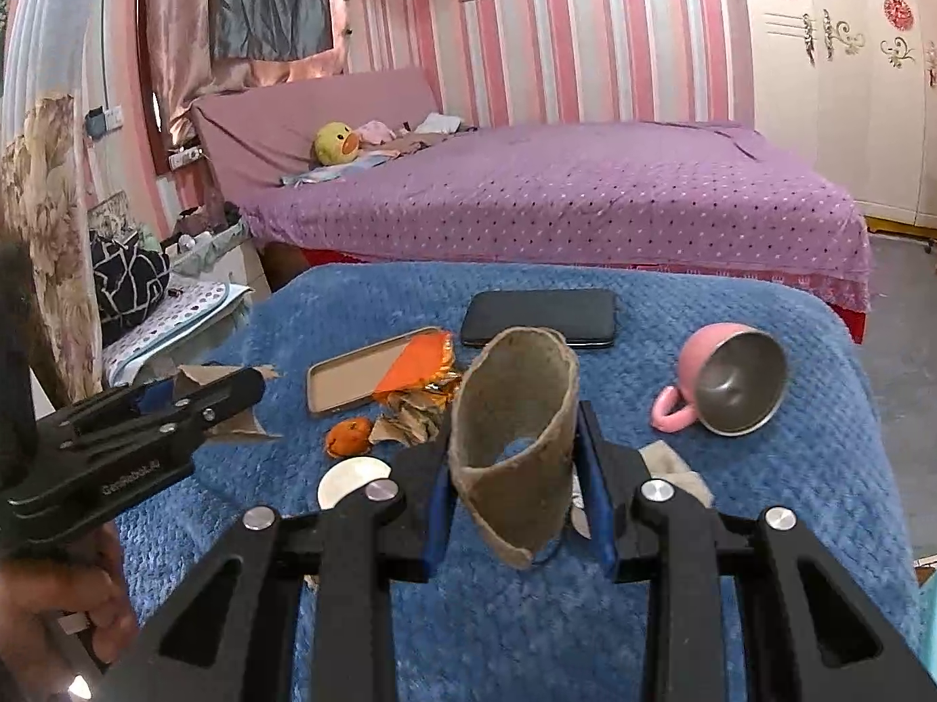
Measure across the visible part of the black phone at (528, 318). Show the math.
Real span ≈ 15.1 cm
Edges: (464, 318), (614, 318)
Span in the image = 614 - 464 = 150 px
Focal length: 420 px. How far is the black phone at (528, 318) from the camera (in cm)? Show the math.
Depth = focal length * real span / span in the image = 420 * 15.1 / 150 = 42.3 cm
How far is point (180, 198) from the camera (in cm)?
128.7
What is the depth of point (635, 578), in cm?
6.6
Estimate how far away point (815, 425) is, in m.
0.248
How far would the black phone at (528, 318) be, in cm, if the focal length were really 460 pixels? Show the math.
Depth = focal length * real span / span in the image = 460 * 15.1 / 150 = 46.3 cm
